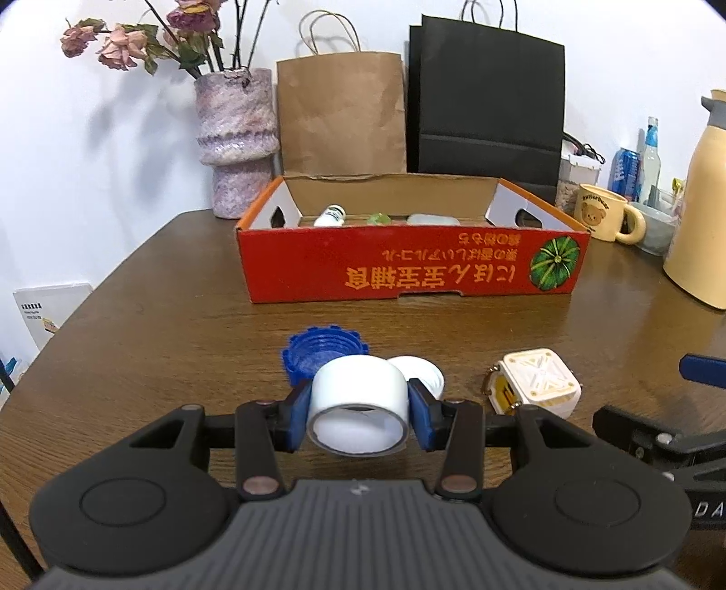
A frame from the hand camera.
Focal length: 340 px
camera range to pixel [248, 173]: 480 mm
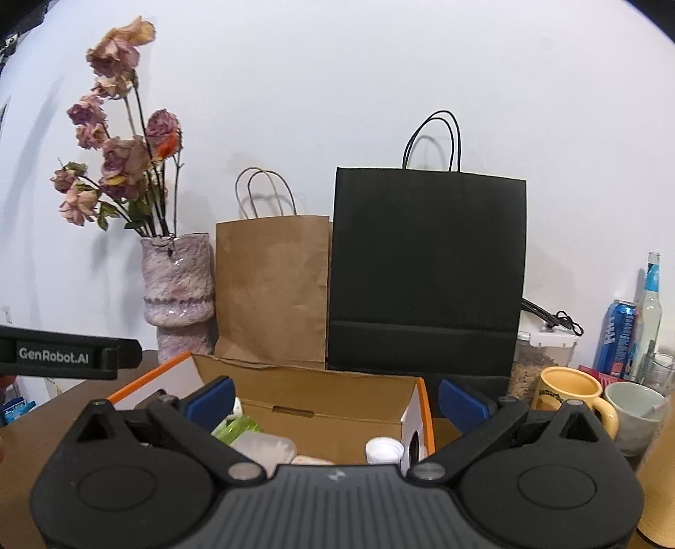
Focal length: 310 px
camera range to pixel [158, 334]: 485 mm
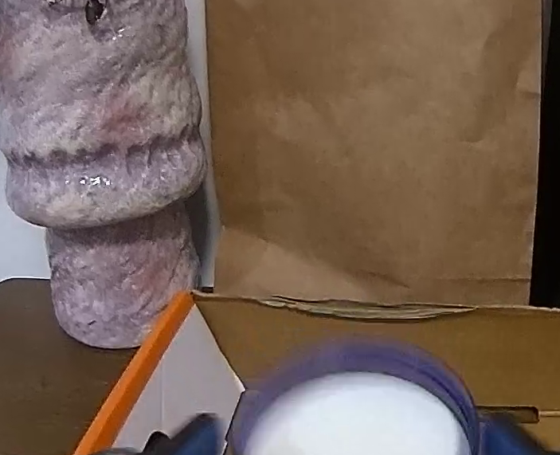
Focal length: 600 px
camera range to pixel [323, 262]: 375 mm
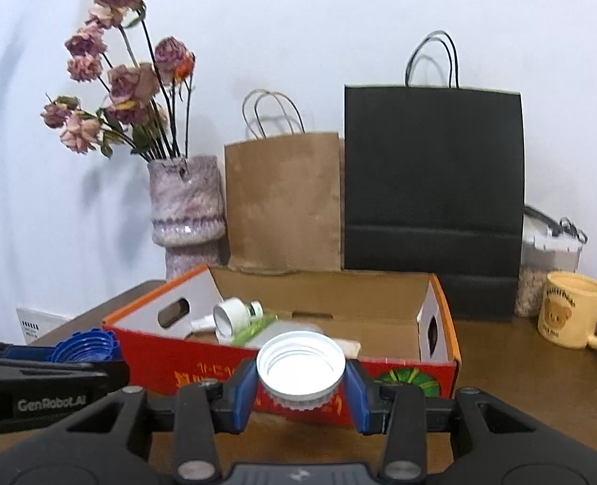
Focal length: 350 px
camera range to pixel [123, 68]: 424 mm
